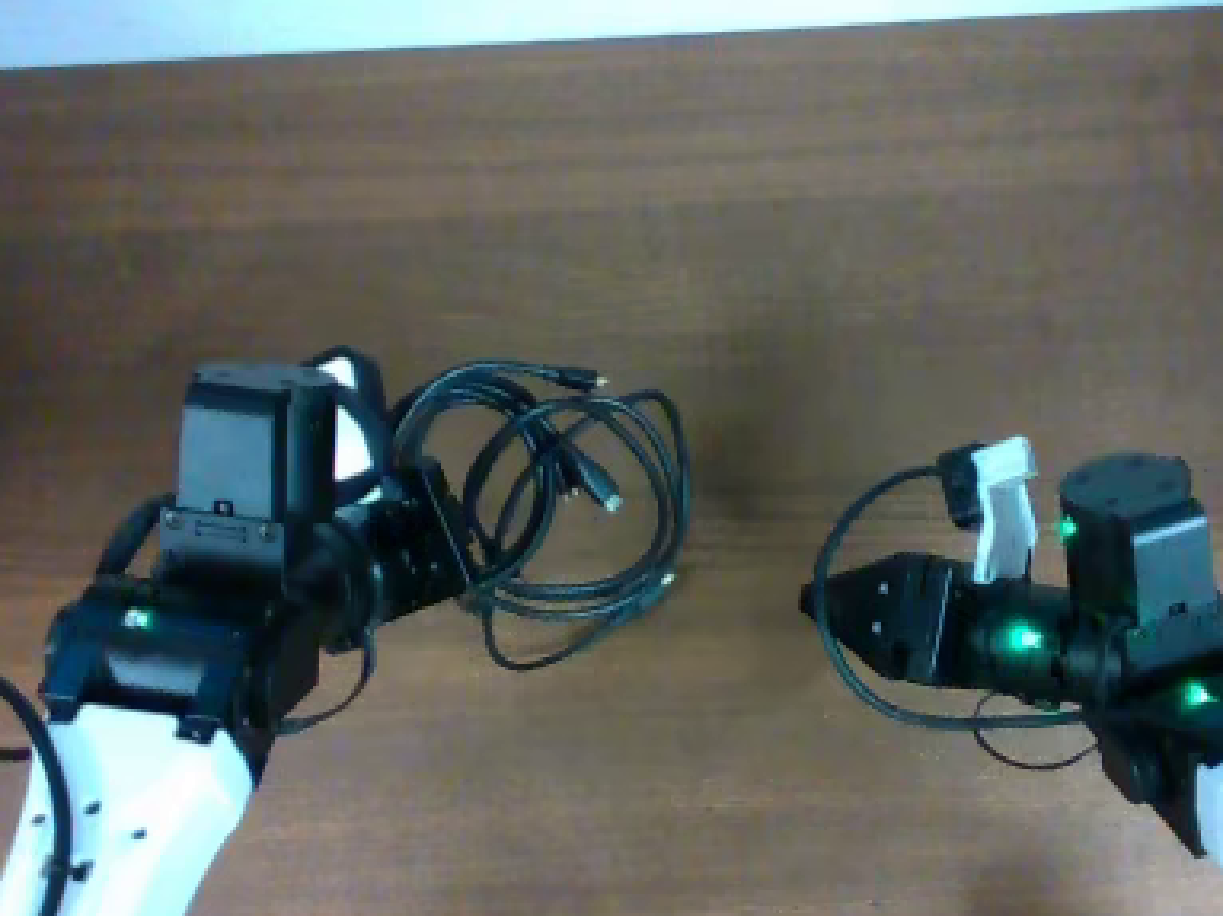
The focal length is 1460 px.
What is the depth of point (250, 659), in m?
0.52
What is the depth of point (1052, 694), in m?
0.72
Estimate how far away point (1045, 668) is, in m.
0.71
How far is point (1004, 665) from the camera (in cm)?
72.3
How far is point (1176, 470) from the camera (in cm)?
66.2
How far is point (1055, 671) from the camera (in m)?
0.71
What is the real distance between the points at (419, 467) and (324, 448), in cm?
8.4
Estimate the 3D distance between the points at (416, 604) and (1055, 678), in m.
0.31
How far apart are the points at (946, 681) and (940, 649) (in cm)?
2.0
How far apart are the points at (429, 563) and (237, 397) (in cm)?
15.1
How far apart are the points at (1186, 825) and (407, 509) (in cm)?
37.2
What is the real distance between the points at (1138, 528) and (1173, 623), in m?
0.05
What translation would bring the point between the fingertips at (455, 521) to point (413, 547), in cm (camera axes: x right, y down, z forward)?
-0.4, 1.3, -10.2
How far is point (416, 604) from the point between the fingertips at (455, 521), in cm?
10.4
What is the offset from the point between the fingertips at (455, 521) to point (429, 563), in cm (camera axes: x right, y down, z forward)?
0.3, 2.0, -10.3
